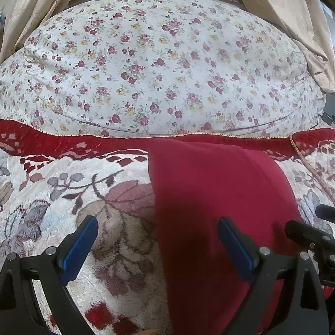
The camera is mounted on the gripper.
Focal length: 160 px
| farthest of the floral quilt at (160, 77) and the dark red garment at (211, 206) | floral quilt |
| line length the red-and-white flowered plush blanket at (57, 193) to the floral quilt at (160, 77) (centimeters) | 39.0 |
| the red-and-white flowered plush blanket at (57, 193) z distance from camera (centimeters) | 21.9 |
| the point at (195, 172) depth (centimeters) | 16.8 |
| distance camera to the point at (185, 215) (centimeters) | 13.8 |
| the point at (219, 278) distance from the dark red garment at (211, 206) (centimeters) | 6.6 |
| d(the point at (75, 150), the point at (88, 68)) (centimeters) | 28.1 |
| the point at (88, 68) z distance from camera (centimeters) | 38.2 |
